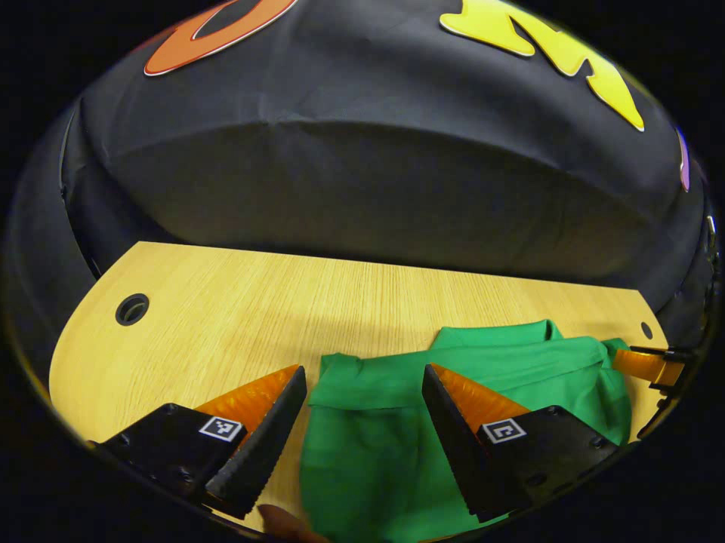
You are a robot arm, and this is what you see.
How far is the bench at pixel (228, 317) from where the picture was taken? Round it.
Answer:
8 inches
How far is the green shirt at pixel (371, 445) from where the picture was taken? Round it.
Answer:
5 inches
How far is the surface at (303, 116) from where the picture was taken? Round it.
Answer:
7 inches
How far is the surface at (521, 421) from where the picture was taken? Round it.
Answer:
2 inches
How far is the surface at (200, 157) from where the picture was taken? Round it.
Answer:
8 inches
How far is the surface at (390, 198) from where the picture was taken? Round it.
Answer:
9 inches
